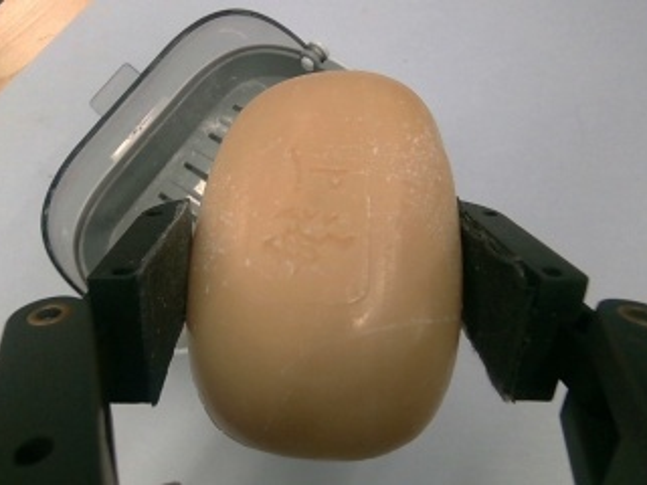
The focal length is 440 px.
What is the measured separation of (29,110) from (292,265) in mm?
205

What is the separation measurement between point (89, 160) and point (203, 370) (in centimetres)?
11.1

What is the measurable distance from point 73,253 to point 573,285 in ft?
0.506

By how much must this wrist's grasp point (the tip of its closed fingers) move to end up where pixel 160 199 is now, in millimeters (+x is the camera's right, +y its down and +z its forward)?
(-62, -13, 64)

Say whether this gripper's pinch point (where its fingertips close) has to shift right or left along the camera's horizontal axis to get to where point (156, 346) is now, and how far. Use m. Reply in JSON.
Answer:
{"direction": "left", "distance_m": 0.027}

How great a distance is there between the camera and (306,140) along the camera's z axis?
0.302 feet

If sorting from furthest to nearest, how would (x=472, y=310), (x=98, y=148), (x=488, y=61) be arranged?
(x=488, y=61) → (x=98, y=148) → (x=472, y=310)

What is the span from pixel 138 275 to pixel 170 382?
5.29 inches

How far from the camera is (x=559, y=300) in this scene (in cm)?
7.5

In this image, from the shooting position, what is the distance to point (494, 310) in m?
0.087

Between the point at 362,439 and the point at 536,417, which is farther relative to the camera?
the point at 536,417

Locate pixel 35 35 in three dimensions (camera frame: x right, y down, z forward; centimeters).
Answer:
(-16.7, -12.0, 24.1)

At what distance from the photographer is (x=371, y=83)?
101 mm

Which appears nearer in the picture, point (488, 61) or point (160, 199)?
point (160, 199)

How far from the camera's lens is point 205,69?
0.172m

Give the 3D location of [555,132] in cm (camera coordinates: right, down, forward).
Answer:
(11.0, -5.3, 21.8)

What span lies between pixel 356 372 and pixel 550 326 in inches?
1.33

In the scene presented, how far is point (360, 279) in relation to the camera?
8.1cm

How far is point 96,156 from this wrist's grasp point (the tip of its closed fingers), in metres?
0.100

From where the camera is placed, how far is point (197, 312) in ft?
0.290

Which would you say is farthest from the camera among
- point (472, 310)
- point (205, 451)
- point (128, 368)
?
point (205, 451)

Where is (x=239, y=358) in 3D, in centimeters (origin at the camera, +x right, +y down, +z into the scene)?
(-1.6, 2.2, 8.1)

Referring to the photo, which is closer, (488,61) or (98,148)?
(98,148)

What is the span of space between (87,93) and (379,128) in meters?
0.185

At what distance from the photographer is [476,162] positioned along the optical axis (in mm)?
213

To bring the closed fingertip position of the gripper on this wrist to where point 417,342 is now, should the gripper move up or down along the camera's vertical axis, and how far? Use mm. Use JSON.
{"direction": "down", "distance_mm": 23}

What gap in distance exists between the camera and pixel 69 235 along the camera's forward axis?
0.154 m
